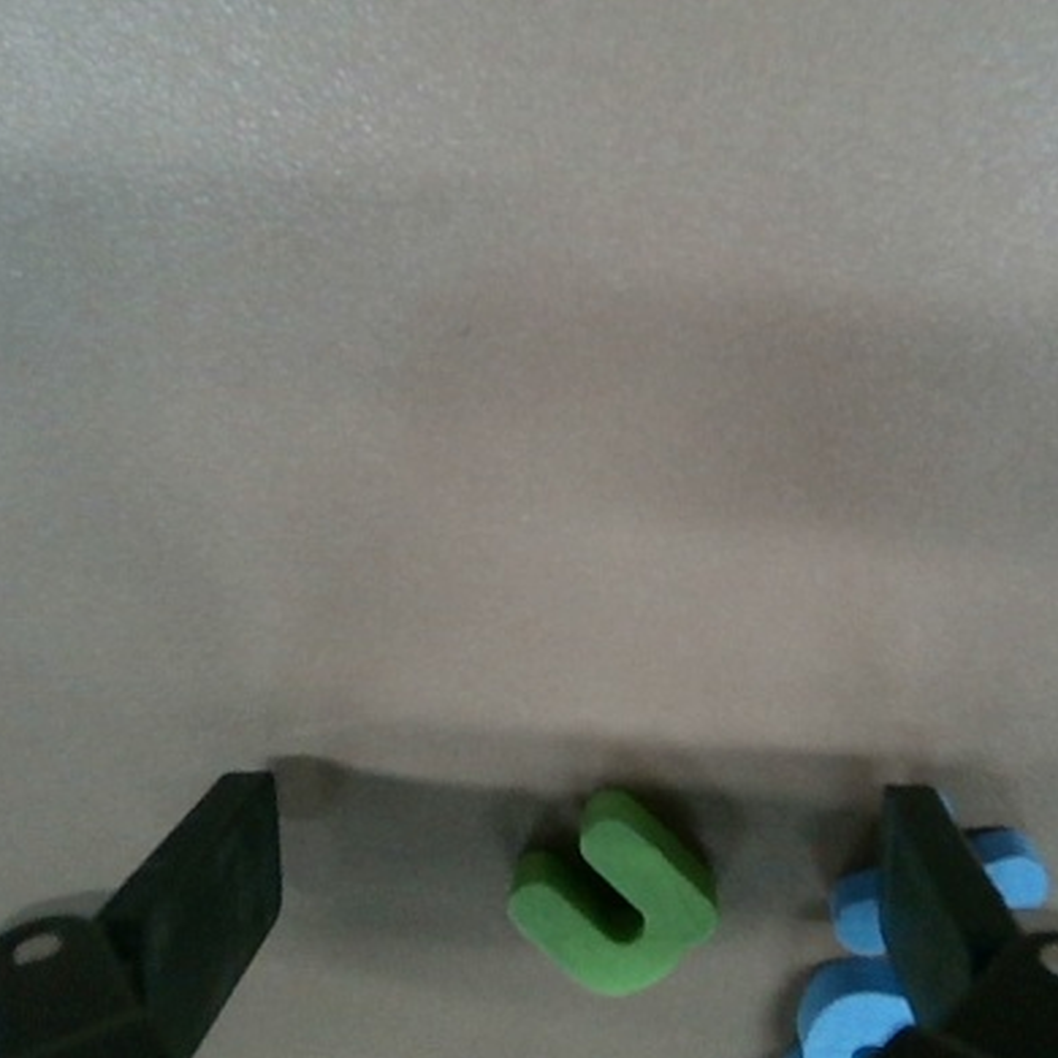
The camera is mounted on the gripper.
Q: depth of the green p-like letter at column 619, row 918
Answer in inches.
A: I'd say 5.9 in.
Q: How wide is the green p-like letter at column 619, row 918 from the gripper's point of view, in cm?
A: Probably around 2.4 cm.
